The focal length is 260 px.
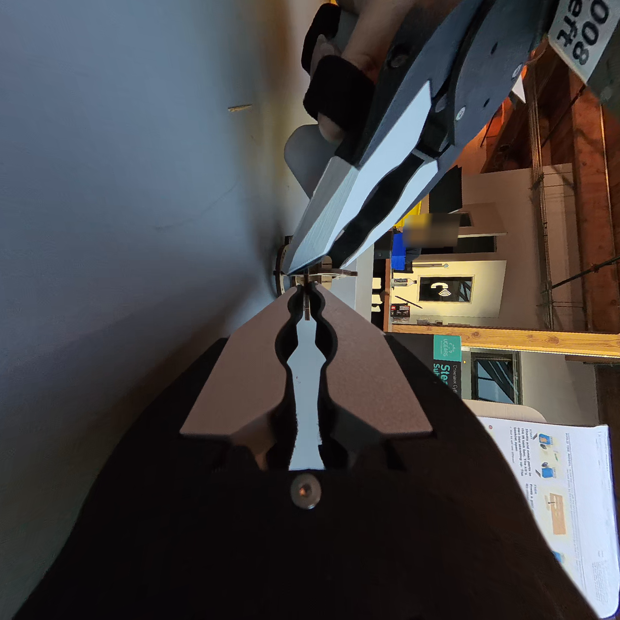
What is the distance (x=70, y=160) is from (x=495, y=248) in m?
5.437

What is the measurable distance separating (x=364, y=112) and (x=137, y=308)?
117 millimetres

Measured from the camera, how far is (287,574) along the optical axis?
0.041 m

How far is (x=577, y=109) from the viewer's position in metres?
3.776

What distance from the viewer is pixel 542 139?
4712mm

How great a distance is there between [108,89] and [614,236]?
207.50 inches

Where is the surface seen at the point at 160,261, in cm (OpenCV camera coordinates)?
(-5.1, -1.7, 8.8)

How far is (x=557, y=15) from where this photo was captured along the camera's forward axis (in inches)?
4.43

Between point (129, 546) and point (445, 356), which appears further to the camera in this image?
point (445, 356)

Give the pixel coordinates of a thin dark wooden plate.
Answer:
[306, 304]

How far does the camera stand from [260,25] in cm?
14.3

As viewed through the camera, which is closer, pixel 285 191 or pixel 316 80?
pixel 316 80

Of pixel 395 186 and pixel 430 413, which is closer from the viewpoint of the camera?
pixel 430 413

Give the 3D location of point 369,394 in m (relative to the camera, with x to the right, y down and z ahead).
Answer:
(0.017, 0.024, 0.074)

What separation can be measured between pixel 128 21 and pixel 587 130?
5.913 metres

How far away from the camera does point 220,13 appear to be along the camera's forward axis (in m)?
0.113

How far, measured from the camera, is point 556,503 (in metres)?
0.440

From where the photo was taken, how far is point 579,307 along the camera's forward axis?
378.8cm
